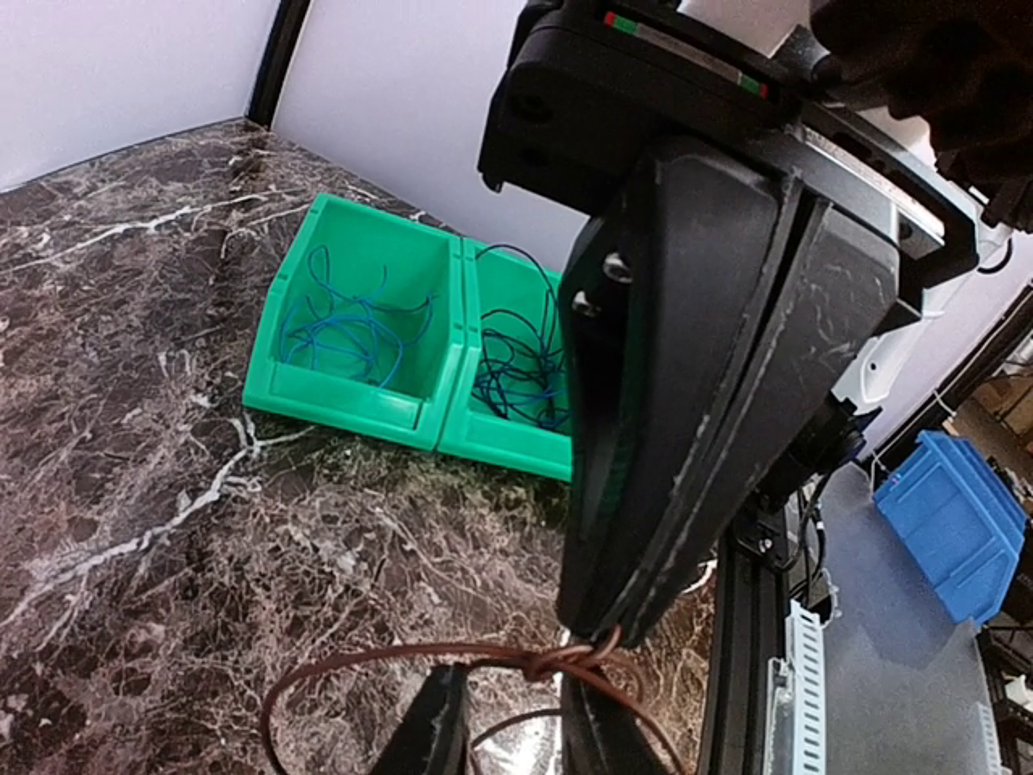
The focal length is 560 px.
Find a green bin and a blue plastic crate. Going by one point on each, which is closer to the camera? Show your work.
Green bin: pixel (381, 257), depth ≈ 42.1 cm
Blue plastic crate: pixel (948, 507), depth ≈ 49.9 cm
Compare the depths: 42.1 < 49.9
Answer: green bin
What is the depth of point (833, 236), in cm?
7.1
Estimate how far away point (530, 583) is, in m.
0.326
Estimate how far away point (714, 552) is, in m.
0.418
